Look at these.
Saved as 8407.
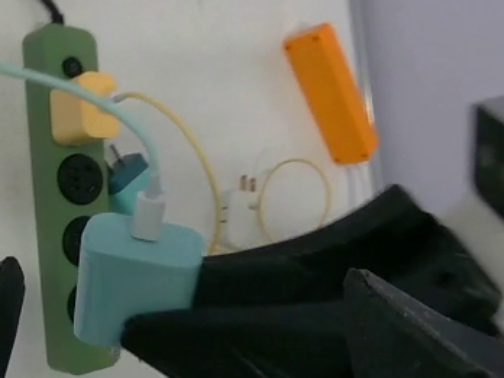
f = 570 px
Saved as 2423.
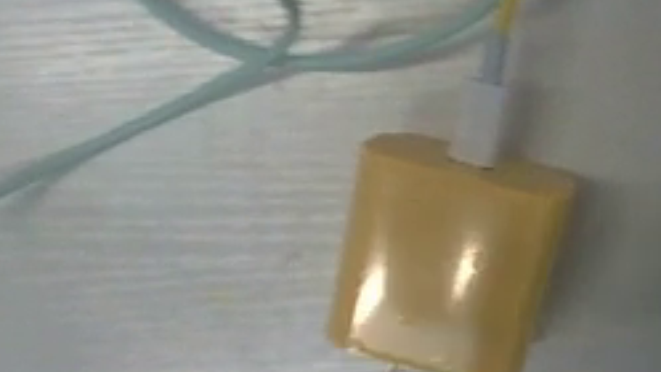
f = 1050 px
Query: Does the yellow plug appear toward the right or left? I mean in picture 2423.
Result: Right.
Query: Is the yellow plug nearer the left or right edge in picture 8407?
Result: Left.
